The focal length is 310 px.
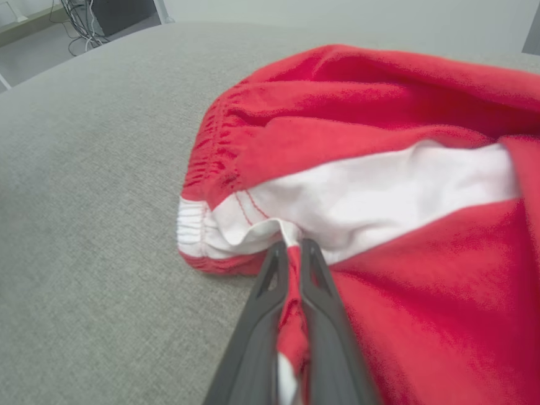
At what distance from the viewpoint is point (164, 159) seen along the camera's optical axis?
0.20m

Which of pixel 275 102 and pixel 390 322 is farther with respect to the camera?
pixel 275 102

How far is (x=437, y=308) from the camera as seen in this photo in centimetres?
8.7

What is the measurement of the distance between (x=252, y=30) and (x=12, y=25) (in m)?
2.82

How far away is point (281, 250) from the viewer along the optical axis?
0.09 meters

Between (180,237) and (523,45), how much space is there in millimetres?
662

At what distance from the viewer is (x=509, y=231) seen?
8.9cm

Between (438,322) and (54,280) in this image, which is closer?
(438,322)

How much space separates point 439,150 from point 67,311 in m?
0.17

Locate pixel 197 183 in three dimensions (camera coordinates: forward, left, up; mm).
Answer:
(119, 28, 7)

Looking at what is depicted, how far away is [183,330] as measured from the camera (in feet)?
0.40

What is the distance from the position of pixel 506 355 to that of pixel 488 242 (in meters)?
0.03

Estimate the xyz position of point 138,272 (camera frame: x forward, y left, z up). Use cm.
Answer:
(14.4, 6.2, -3.3)

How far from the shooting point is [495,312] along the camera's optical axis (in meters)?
0.08

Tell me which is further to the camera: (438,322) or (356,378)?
(438,322)

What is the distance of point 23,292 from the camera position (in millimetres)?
154

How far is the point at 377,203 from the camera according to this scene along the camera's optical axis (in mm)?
100

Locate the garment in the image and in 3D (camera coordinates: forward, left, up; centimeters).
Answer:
(448, 178), at (9.8, -5.9, 0.8)
